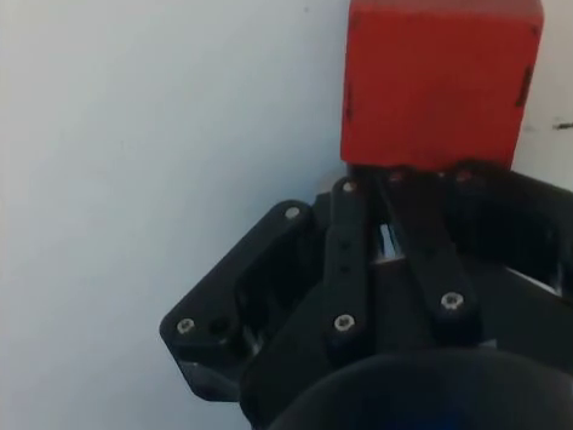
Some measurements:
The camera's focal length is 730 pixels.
The distance between the lens and the spot at pixel (190, 99) is 28.2 centimeters.
The estimated depth of the spot at pixel (246, 424) from the camera is 39.9 centimeters.
The spot at pixel (440, 13) appears at a camera distance of 18.7 centimeters.
In this image, the depth of the spot at pixel (73, 347) is roughly 38.3 centimeters.
Relative to the camera, the spot at pixel (179, 216) sits at a depth of 31.8 centimeters.
The depth at the spot at pixel (104, 282) is 35.1 centimeters.
Measured from the camera, the spot at pixel (170, 168) is 30.4 centimeters away.
The real-world distance between the spot at pixel (104, 282) and the spot at pixel (73, 347) is approximately 5.5 centimeters.
